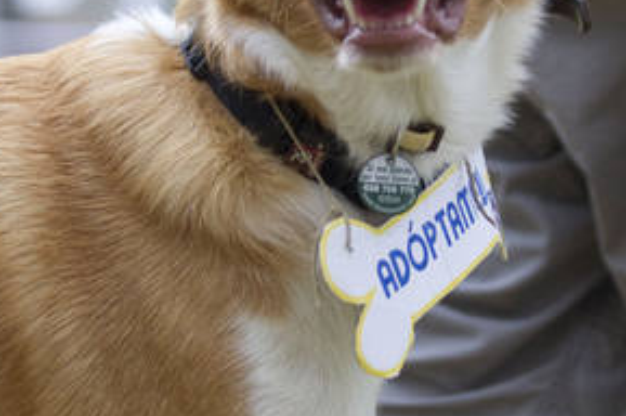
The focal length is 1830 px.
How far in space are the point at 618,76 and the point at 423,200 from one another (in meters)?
0.56

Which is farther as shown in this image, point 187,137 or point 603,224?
point 603,224

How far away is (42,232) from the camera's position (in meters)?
2.30

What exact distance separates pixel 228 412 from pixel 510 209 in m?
0.98

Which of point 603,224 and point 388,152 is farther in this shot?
point 603,224

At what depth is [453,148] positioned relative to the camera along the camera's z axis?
2.44 meters

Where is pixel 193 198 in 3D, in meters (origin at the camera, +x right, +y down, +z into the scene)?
(-0.15, -0.01, 2.28)

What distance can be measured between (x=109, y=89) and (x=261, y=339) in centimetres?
40

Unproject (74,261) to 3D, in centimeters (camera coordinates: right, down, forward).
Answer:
(-30, 7, 228)

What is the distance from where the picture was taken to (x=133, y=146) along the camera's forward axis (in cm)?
233

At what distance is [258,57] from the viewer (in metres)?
2.33

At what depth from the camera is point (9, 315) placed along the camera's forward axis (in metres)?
2.27

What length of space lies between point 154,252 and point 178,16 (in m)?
0.39

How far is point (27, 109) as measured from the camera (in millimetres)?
2407

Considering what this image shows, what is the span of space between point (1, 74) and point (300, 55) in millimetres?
428

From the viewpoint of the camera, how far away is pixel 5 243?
2.29m

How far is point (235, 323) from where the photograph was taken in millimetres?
2245

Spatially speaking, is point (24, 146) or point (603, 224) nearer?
point (24, 146)

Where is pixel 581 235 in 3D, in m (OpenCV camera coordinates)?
(0.44, 0.04, 3.04)

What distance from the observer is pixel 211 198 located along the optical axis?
2280 millimetres

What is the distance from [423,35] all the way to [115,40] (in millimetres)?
478
